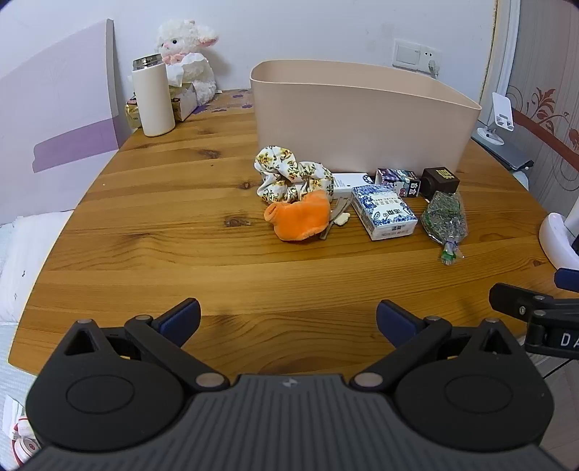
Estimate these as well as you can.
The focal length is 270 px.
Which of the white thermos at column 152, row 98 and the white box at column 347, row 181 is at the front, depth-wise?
The white box

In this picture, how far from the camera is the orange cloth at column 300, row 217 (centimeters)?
Roughly 23 centimeters

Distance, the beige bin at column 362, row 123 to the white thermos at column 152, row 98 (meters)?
Roughly 0.36 meters

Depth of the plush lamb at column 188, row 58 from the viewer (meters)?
Roughly 0.47 meters

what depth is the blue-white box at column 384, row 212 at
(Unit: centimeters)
Roughly 25 centimeters

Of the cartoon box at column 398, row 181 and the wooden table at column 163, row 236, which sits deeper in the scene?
The cartoon box

